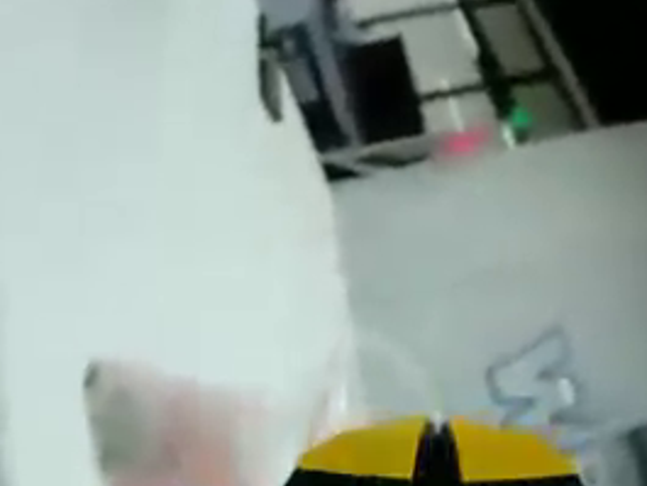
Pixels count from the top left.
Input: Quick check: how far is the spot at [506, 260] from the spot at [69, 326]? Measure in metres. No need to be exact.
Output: Looks like 2.81 m.
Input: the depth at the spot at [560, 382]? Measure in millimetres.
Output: Roughly 2533 mm from the viewpoint.
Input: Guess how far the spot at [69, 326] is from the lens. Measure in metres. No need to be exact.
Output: The spot at [69, 326] sits about 0.22 m away.
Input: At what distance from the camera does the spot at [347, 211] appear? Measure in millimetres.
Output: Close to 3013 mm.
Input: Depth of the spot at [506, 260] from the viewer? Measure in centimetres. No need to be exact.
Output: Somewhere near 278 cm.
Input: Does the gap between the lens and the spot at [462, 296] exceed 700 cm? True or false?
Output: False
